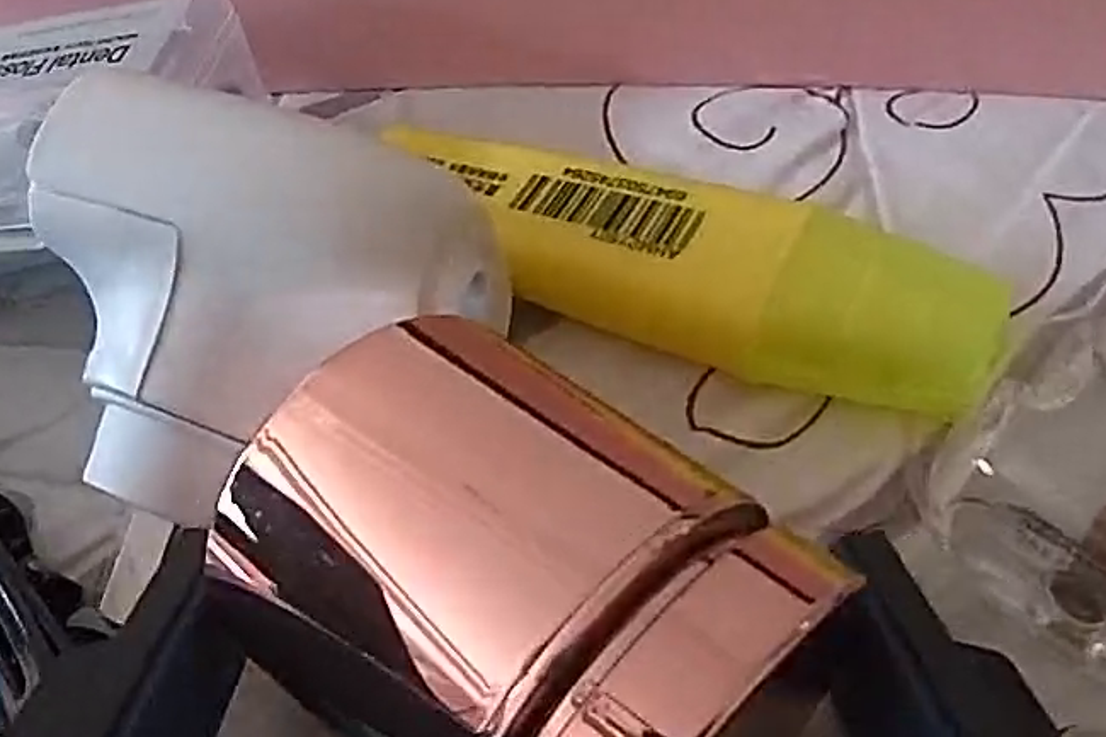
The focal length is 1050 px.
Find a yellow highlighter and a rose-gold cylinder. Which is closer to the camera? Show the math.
Yellow highlighter: pixel (776, 291), depth ≈ 12.7 cm
Rose-gold cylinder: pixel (473, 567), depth ≈ 8.7 cm
Compare the depths: 8.7 < 12.7
Closer to the camera: rose-gold cylinder
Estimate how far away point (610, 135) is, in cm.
17.3
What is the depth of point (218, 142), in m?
0.117
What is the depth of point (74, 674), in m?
0.084
